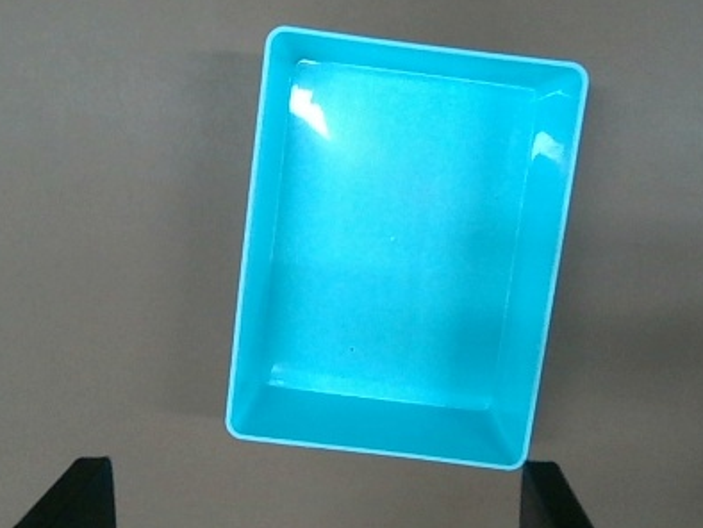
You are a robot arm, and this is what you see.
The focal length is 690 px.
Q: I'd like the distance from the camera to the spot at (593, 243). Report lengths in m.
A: The depth is 0.630 m.
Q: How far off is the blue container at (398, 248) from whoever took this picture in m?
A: I'd estimate 0.632 m.
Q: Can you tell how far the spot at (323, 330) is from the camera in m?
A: Approximately 0.644 m.
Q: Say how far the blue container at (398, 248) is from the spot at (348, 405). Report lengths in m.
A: Around 0.150 m, point to point.
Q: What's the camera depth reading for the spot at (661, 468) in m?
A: 0.664 m from the camera.
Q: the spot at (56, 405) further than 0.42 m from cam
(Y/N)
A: Y
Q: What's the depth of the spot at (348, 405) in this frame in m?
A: I'd estimate 0.633 m.
